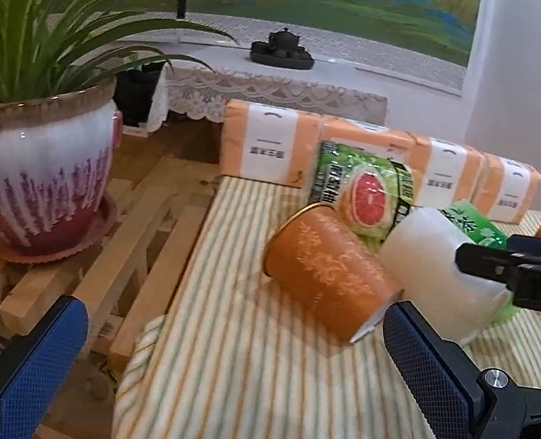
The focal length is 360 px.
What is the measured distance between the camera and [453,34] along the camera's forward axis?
4.842 ft

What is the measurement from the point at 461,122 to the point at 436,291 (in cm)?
183.3

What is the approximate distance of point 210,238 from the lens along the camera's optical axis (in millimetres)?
317

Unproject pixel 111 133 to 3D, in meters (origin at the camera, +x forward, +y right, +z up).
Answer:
(0.259, -0.126, 0.068)

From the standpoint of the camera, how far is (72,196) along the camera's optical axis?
0.247 metres

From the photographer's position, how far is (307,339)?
238 millimetres

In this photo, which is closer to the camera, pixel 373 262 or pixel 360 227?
pixel 373 262

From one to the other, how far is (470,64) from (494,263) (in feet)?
6.071

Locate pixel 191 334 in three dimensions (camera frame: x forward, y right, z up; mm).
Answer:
(225, -50, -77)

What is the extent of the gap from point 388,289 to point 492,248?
70mm

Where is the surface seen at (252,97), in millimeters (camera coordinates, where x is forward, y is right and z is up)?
(1046, -51, 369)

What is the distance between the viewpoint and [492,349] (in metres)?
0.245

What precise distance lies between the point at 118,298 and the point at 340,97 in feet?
3.034

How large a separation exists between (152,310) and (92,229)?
0.118 m

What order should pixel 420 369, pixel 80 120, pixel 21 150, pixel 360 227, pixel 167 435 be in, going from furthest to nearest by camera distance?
pixel 360 227 → pixel 80 120 → pixel 21 150 → pixel 167 435 → pixel 420 369

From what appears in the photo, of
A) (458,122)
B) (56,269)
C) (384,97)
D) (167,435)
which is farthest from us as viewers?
(458,122)

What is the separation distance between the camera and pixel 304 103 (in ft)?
3.412

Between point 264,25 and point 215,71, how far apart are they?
0.719m

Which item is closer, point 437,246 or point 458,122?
point 437,246

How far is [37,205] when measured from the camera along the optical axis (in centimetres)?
22.7

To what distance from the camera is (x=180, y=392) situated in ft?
0.611

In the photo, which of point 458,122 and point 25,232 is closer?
point 25,232

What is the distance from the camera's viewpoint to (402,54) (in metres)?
1.560
